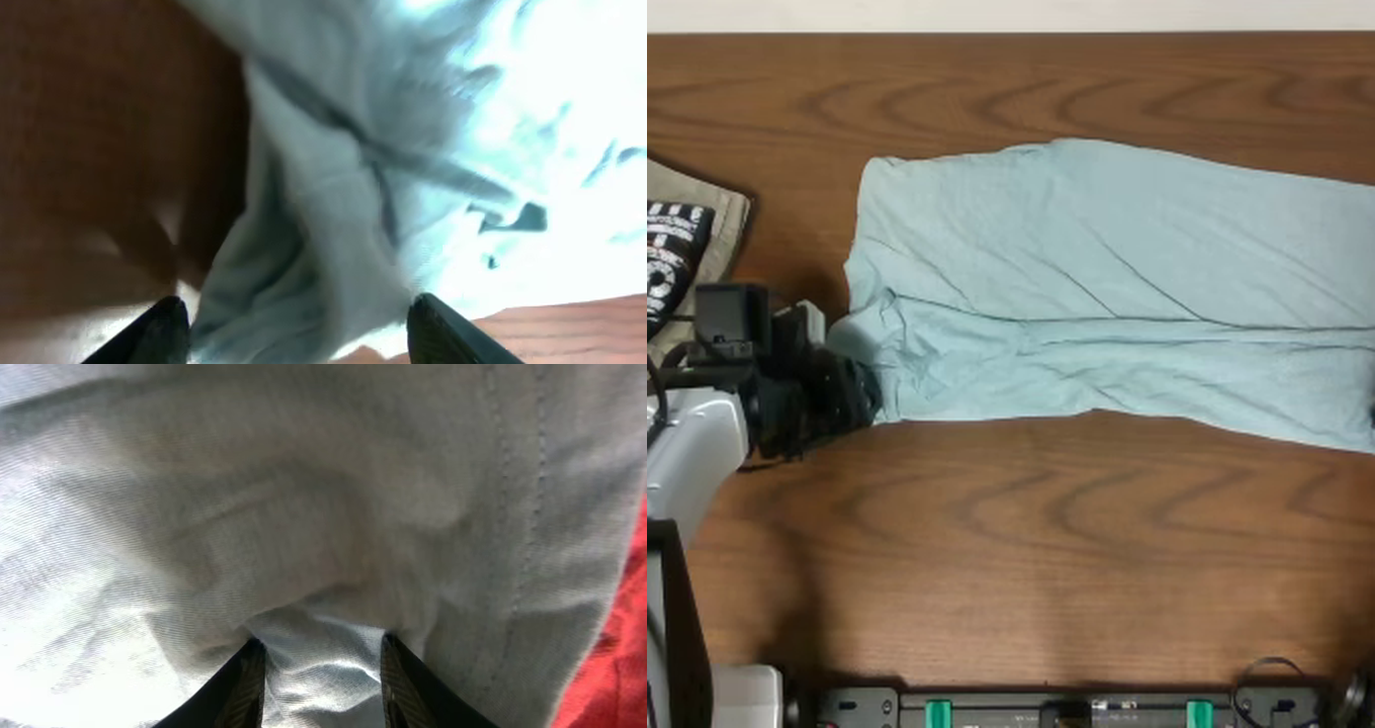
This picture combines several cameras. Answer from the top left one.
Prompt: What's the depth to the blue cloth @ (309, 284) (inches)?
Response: ~4 in.

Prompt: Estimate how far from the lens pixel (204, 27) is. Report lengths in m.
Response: ~0.09 m.

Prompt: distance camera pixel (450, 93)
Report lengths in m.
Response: ~0.12 m.

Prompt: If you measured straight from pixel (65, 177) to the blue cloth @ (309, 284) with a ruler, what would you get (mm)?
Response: ~60 mm.

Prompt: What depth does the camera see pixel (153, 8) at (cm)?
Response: ~9 cm.

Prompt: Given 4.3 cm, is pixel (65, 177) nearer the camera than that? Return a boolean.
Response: False

